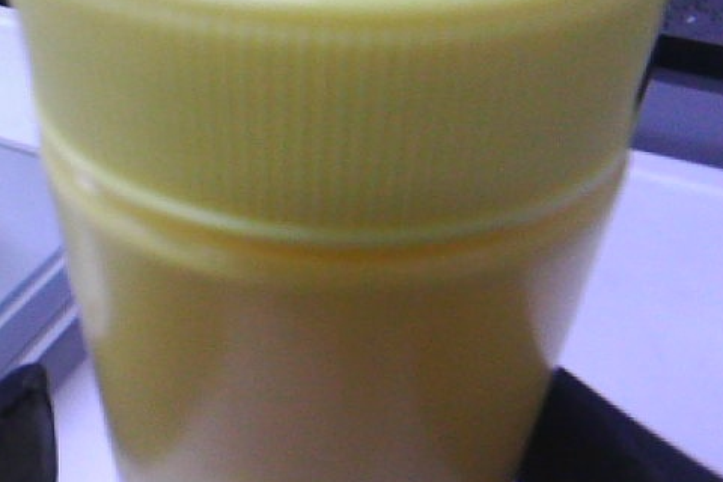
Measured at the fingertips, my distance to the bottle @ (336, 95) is 65 mm.
